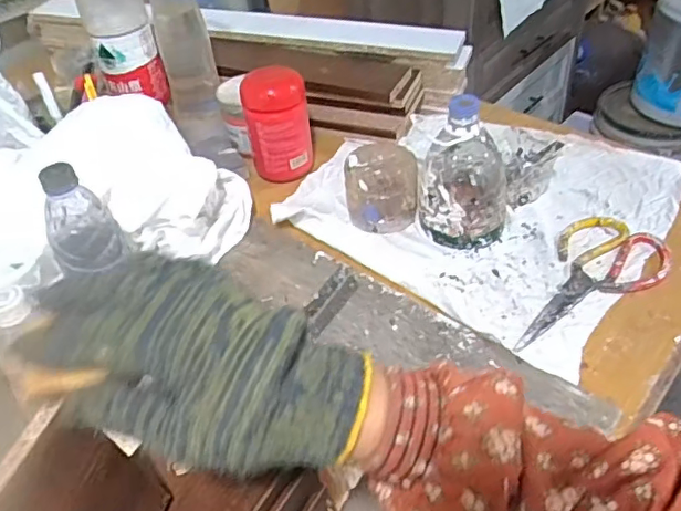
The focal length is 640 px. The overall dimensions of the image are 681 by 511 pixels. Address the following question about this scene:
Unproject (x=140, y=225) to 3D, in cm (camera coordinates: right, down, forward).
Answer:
(-23.0, -3.5, 73.3)

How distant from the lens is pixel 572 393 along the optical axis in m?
0.605

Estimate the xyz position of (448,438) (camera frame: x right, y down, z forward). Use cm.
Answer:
(4.9, 8.2, 28.7)

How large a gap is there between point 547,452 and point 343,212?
572 mm

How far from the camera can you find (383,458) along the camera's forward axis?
0.287 metres

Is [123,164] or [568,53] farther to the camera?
[568,53]

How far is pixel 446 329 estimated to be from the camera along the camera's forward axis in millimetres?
676

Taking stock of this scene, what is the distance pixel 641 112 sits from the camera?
232.8 cm

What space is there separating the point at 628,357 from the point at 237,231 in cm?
46.6

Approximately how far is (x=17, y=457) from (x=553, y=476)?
0.784ft

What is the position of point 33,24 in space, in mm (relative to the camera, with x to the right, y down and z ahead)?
(-582, -437, 1207)

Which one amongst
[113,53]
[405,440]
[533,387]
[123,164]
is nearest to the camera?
[405,440]

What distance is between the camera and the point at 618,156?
96.7 centimetres

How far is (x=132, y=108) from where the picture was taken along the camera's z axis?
0.825 m

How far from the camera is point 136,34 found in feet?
2.998

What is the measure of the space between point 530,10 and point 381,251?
137.3cm

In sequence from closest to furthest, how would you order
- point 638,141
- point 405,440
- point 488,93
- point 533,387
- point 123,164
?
1. point 405,440
2. point 533,387
3. point 123,164
4. point 488,93
5. point 638,141

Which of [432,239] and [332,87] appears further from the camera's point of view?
[332,87]

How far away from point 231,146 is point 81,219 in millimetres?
358

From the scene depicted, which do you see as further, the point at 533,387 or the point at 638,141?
the point at 638,141

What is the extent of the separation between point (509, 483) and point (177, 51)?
781mm

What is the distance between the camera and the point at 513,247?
78.4 cm

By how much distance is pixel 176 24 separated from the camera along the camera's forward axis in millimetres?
866
